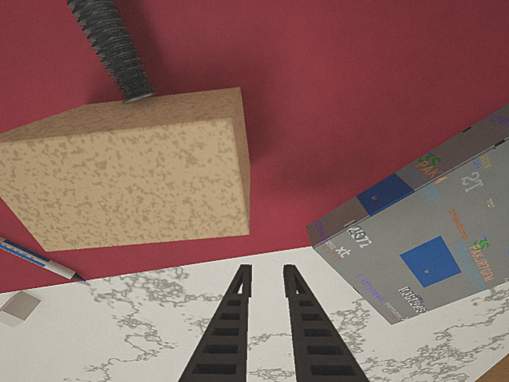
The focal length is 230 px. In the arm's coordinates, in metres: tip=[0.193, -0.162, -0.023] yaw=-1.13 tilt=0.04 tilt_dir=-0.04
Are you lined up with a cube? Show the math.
Cube: pixel (17, 309)
Where the gripper would land: (263, 208)
Gap right in the picture ≈ -0.246 m
Gap up in the picture ≈ -0.111 m
Picture right, in the arm's axes = (cos(yaw), sin(yaw)) = (cos(-1.13), sin(-1.13)) = (0.427, -0.904)
Picture up, in the arm's axes = (-sin(yaw), cos(yaw)) = (0.904, 0.427)
Move = gap right × picture right + gap up × picture up = -0.246 × (0.427, -0.904) + (-0.111) × (0.904, 0.427) = (-0.205, 0.175) m
Goal = tip + move = (0.193, -0.162) + (-0.205, 0.175) = (-0.012, 0.013) m
Distance to move = √((-0.205)² + 0.175²) = 0.270 m
Lined up (within 0.02 m)? 0.270 ≥ 0.02, so no
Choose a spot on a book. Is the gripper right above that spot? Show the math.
Book: pixel (427, 226)
Where the gripper would land: (263, 208)
Gap right in the picture ≈ 0.116 m
Gap up in the picture ≈ 0.002 m
Picture right, in the arm's axes = (cos(yaw), sin(yaw)) = (cos(-1.13), sin(-1.13)) = (0.427, -0.904)
Picture up, in the arm's axes = (-sin(yaw), cos(yaw)) = (0.904, 0.427)
Move = gap right × picture right + gap up × picture up = 0.116 × (0.427, -0.904) + 0.002 × (0.904, 0.427) = (0.051, -0.104) m
Goal = tip + move = (0.193, -0.162) + (0.051, -0.104) = (0.244, -0.266) m
Distance to move = √(0.051² + (-0.104)²) = 0.116 m
Lined up (within 0.02 m)? 0.116 ≥ 0.02, so no
